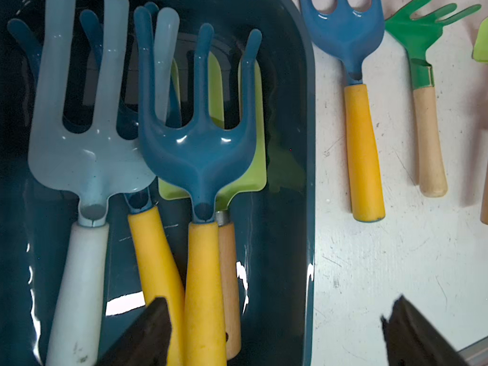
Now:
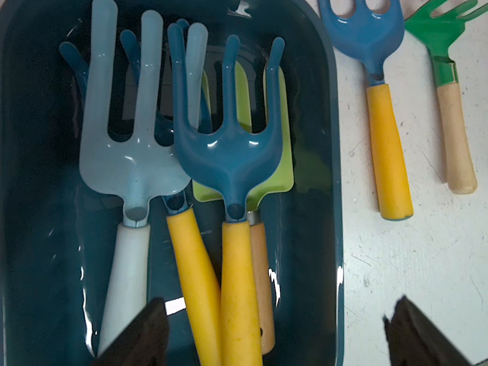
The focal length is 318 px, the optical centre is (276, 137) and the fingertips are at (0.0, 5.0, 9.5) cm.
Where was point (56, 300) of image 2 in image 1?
out of view
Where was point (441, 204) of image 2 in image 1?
[412, 205]
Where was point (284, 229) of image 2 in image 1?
[254, 229]
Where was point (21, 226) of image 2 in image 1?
out of view
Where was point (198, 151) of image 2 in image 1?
[165, 146]
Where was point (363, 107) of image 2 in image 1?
[340, 106]
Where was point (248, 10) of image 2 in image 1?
out of view
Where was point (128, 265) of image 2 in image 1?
[83, 268]
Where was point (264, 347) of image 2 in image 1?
[229, 352]
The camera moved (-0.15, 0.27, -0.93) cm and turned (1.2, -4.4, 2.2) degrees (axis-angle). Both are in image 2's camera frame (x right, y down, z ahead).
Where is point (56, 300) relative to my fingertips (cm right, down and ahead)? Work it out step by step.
Same point in image 1: out of view, so can't triangulate
Depth ~ 18.5 cm
Right of the camera ~ -12.9 cm
Down from the camera ~ 8.9 cm
Offset = (right, down, depth) - fingertips = (-12.9, 8.9, 18.5) - (0.0, 5.0, 9.5) = (-12.9, 3.9, 9.0) cm
Between the fingers? no
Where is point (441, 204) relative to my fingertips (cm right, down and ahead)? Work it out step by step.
Same point in image 1: (412, 205)
Lens distortion: small
With the camera's turn undone = (412, 205) rotated by (-1.2, 4.4, -2.2) degrees = (445, 209)
Parallax in y = 209 - 204 = 5 px, too small to triangulate
Depth ~ 28.9 cm
Right of the camera ~ 15.0 cm
Down from the camera ~ 5.7 cm
Offset = (right, down, depth) - fingertips = (15.0, 5.7, 28.9) - (0.0, 5.0, 9.5) = (15.0, 0.7, 19.4) cm
Between the fingers? no
